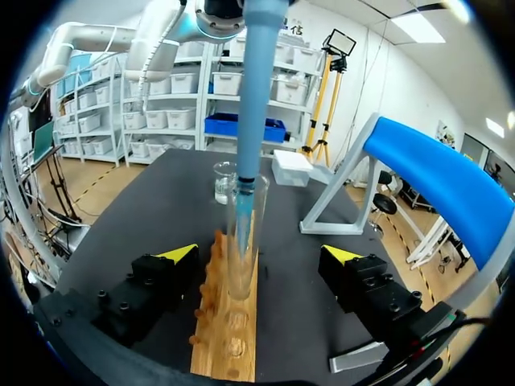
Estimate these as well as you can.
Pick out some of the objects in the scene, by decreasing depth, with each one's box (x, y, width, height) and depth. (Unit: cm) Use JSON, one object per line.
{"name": "yellow tripod", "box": [312, 72, 30, 96], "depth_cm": 186.7}
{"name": "white storage bin", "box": [130, 140, 19, 18], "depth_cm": 181.4}
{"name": "yellow tripod", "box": [300, 55, 32, 107], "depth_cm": 168.1}
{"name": "white storage bin", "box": [167, 108, 29, 21], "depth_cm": 160.1}
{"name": "blue plastic bin", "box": [204, 113, 82, 30], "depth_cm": 159.5}
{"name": "white storage bin", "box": [146, 111, 21, 18], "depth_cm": 158.3}
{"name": "white storage bin", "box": [124, 113, 22, 16], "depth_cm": 153.4}
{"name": "white storage bin", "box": [275, 79, 32, 26], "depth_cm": 144.9}
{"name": "white storage bin", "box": [150, 77, 21, 18], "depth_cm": 144.0}
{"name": "white storage bin", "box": [171, 73, 28, 21], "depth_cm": 142.3}
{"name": "white storage bin", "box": [213, 72, 30, 24], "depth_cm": 139.8}
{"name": "white storage bin", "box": [293, 47, 28, 26], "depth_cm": 130.5}
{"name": "white storage bin", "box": [274, 43, 19, 21], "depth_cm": 128.3}
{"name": "white storage bin", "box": [229, 36, 17, 21], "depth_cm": 121.5}
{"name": "white storage bin", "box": [272, 150, 41, 37], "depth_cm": 48.4}
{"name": "glass beaker", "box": [213, 162, 24, 43], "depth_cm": 37.0}
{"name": "glass beaker", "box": [227, 175, 43, 125], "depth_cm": 8.1}

